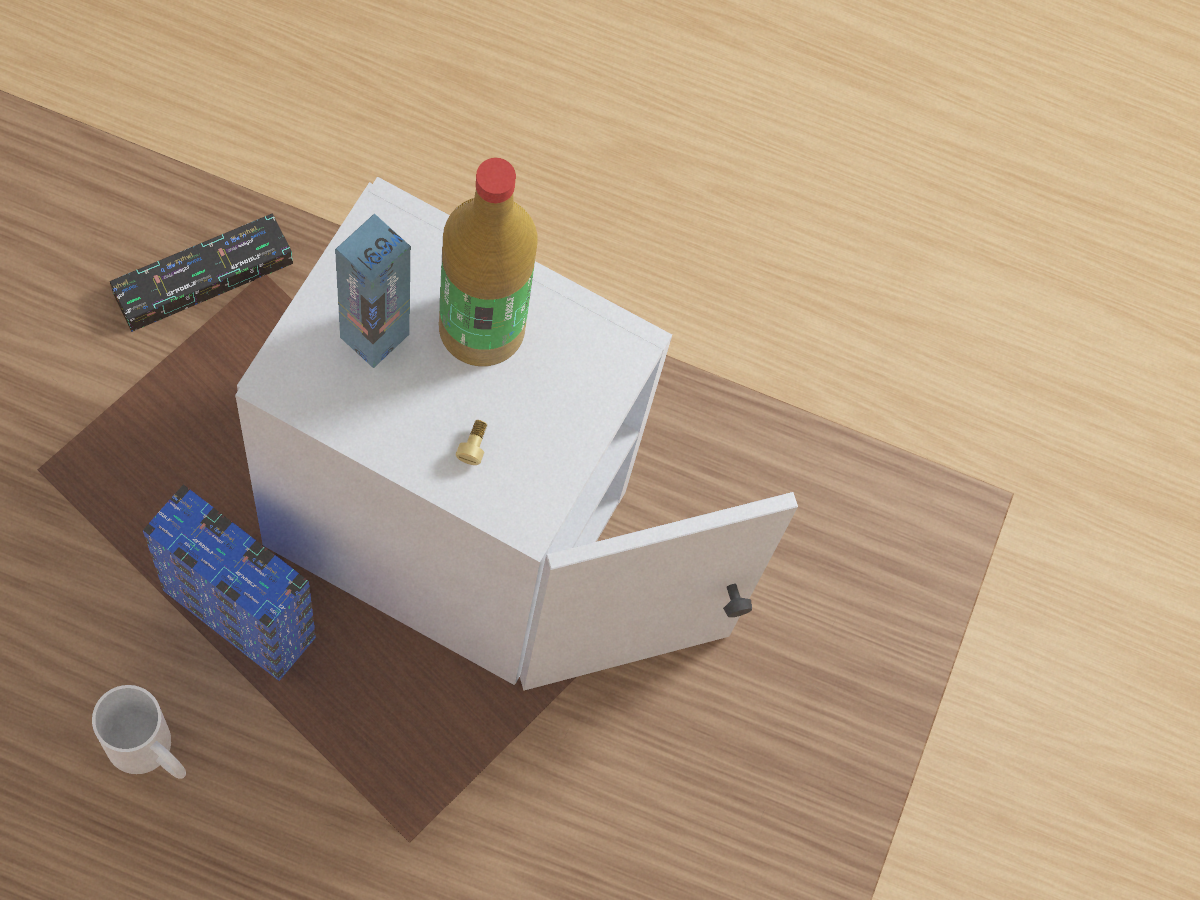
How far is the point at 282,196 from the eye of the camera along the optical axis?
3.439 metres

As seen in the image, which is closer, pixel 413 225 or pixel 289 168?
pixel 413 225

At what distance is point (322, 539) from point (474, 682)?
0.779ft

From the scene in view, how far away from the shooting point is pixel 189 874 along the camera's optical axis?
2324mm

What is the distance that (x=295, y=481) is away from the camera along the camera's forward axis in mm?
2160

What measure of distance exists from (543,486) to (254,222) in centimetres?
66.0

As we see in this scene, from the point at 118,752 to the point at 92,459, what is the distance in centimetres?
34.9

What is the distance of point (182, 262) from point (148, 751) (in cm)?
53.7

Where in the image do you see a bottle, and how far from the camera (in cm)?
(487,270), 186.0 cm

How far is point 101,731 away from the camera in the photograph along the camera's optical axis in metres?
2.306

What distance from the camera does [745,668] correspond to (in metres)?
2.439

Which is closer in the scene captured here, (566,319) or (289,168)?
(566,319)

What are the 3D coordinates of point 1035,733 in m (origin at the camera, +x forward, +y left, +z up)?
(3.266, -0.604, -0.393)

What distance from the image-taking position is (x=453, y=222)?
6.118ft

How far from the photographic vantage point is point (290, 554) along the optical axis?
7.910 ft

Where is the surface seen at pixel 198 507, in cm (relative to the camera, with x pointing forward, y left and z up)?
(222.5, 38.0, -5.4)

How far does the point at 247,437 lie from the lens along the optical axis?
2113 mm

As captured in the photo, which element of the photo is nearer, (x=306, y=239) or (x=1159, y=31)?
(x=306, y=239)
